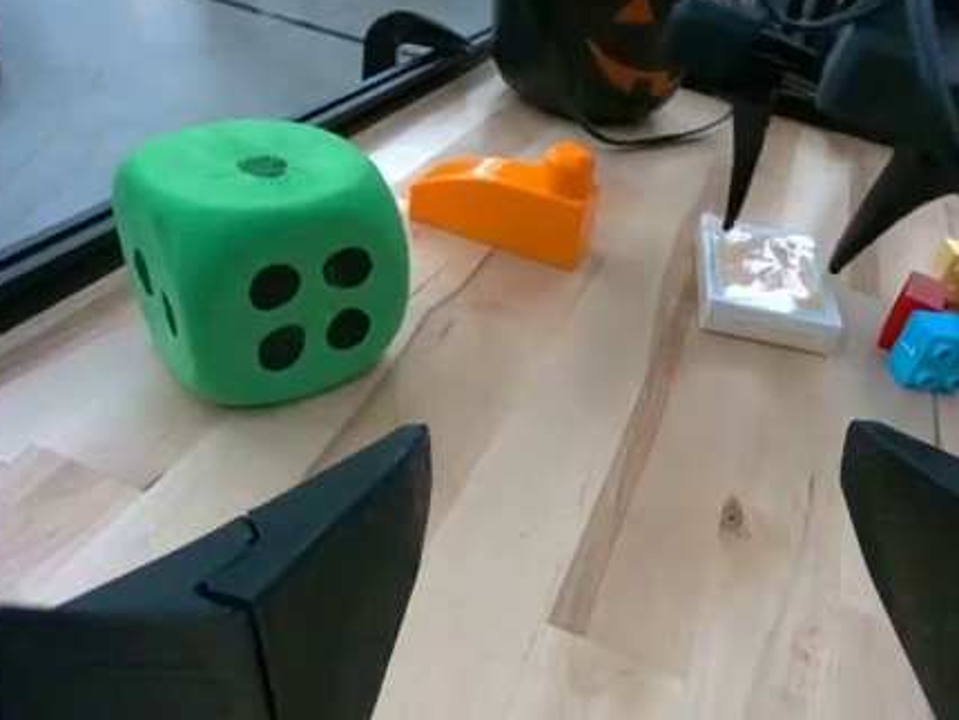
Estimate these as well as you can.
<question>If the green die @ [262, 255] had been mistakenly moved to exactly where the orange brick @ [507, 201] is, which way would it need to go back in the image, left or right?</question>
<answer>left</answer>
<question>After rotating the frame by 180°, which direction from the green die @ [262, 255], right or left, would you look to find the orange brick @ [507, 201]?</question>
<answer>left</answer>
<question>If this were one lens of a stereo pair, which would show the smaller disparity between left and right images: the orange brick @ [507, 201] or the green die @ [262, 255]?</question>
<answer>the orange brick</answer>
